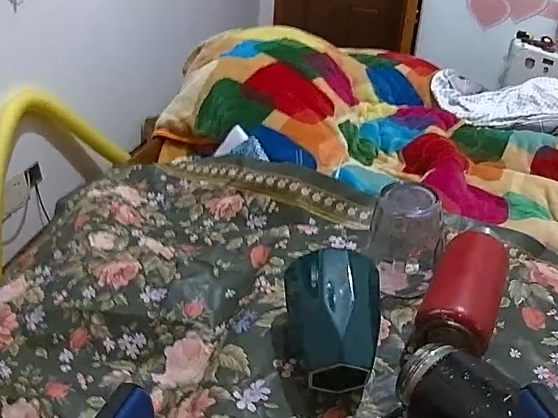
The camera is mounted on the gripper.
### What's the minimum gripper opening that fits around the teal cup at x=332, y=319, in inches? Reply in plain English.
The teal cup at x=332, y=319 is roughly 2.7 inches across.

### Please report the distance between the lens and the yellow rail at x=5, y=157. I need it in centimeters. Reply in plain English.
Along the camera's viewing axis, the yellow rail at x=5, y=157 is 88.9 centimeters out.

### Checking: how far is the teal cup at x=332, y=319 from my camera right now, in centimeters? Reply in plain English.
Along the camera's viewing axis, the teal cup at x=332, y=319 is 28.3 centimeters out.

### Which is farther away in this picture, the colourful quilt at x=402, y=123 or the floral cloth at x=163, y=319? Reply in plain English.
In this photo, of the colourful quilt at x=402, y=123 and the floral cloth at x=163, y=319, the more distant one is the colourful quilt.

